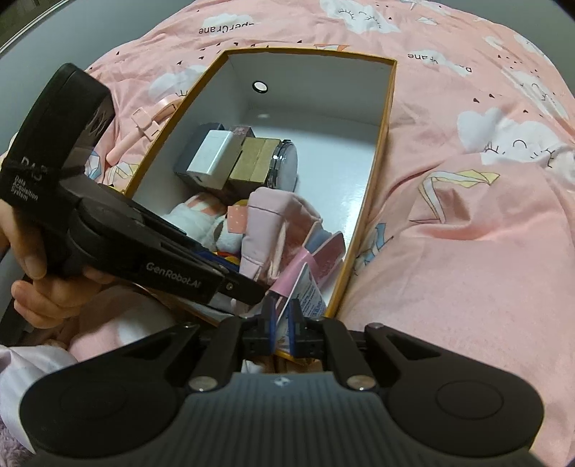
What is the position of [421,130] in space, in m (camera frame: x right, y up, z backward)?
(0.175, 0.141, -0.285)

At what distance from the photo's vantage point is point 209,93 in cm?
29.5

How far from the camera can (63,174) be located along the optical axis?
102 millimetres

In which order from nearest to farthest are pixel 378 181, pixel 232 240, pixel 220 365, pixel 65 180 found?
1. pixel 220 365
2. pixel 65 180
3. pixel 232 240
4. pixel 378 181

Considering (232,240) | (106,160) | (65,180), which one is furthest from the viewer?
(106,160)

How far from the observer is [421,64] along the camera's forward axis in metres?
0.43

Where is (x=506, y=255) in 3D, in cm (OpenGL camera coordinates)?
(16.8, -0.9, -15.0)

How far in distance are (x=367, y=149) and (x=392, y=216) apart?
0.12 meters

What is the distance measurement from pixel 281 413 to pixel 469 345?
0.13 m

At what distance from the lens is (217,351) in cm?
7.1

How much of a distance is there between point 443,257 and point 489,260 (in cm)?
3.8

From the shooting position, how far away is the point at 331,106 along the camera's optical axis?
329 millimetres

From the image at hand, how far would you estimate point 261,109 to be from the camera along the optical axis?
380mm

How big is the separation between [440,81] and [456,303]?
38.2cm

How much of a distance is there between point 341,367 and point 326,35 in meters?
0.66

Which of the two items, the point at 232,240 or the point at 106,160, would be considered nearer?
the point at 232,240

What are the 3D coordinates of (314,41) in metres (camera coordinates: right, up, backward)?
(0.070, 0.436, -0.461)

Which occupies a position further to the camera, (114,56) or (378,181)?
(114,56)

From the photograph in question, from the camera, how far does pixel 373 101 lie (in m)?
0.29

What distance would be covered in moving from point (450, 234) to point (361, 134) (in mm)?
196

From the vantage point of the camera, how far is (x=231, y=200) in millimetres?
307

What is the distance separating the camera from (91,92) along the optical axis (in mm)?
89

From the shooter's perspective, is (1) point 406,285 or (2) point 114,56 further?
(2) point 114,56
